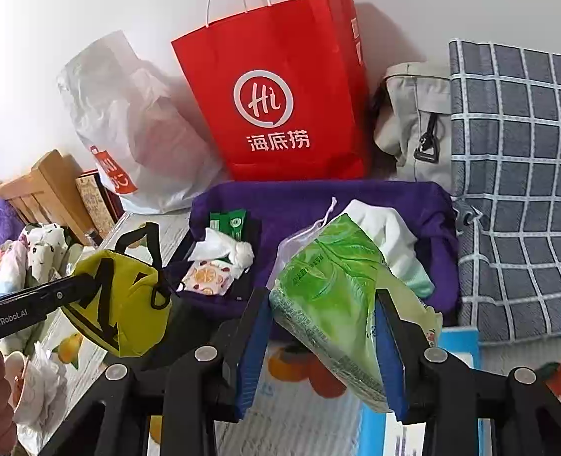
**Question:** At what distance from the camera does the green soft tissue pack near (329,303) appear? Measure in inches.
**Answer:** It's about 4.8in away.

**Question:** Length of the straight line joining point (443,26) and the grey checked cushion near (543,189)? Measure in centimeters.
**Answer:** roughly 26.4cm

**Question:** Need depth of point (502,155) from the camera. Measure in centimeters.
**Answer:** Close to 24.1cm.

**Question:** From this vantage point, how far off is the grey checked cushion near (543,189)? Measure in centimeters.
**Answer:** Looks like 23.6cm.

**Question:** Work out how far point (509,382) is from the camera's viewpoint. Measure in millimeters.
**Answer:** Point (509,382) sits about 54mm away.

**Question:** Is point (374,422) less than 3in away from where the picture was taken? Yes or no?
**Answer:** No.

